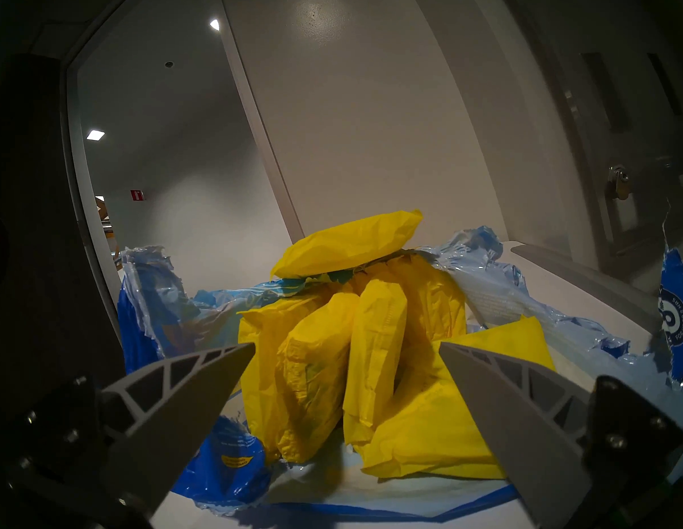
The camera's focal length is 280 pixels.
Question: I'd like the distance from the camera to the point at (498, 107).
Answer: 383 millimetres

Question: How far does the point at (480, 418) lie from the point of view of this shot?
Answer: 79 millimetres

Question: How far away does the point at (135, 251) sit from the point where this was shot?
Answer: 143 millimetres

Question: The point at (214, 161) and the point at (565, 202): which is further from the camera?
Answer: The point at (214, 161)

